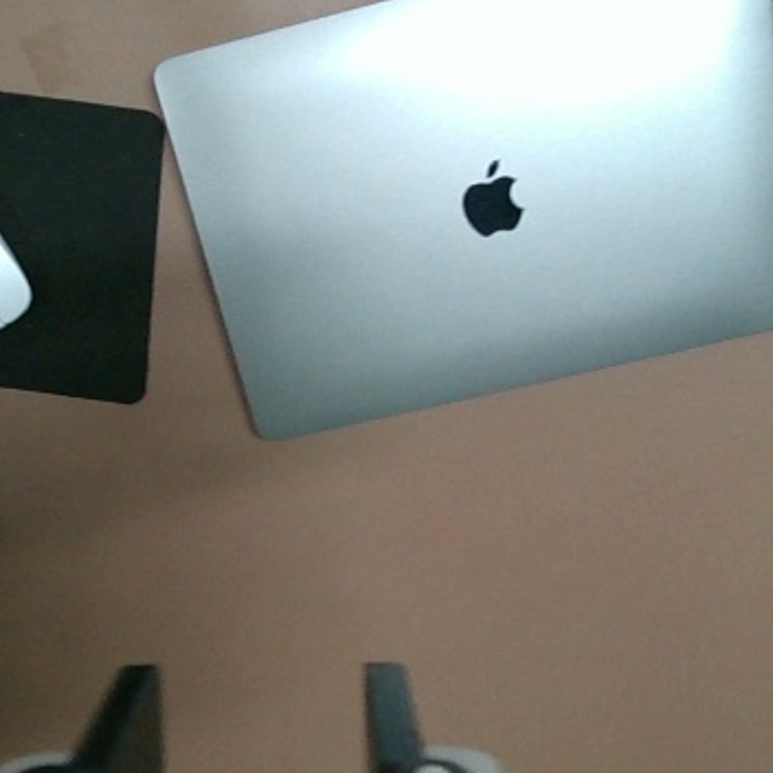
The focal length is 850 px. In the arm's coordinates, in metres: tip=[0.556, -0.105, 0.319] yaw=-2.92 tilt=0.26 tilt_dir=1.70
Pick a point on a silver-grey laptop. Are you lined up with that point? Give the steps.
Silver-grey laptop: pixel (501, 181)
Spot straight below the gripper: (309, 308)
Error right in the image ≈ 0.101 m
Error up in the image ≈ 0.066 m
Image right, in the arm's axes = (cos(yaw), sin(yaw)) = (cos(-2.92), sin(-2.92)) = (-0.976, -0.220)
Image up, in the arm's axes = (-sin(yaw), cos(yaw)) = (0.220, -0.976)
Move = error right * image right + error up * image up = 0.101 * (-0.976, -0.220) + 0.066 * (0.220, -0.976) = (-0.084, -0.087) m
New position = tip + move = (0.556, -0.105) + (-0.084, -0.087) = (0.472, -0.192) m
Length of the move = sqrt((-0.084)^2 + (-0.087)^2) = 0.121 m
Lined up (within 0.02 m)? 0.121 >= 0.02, so no
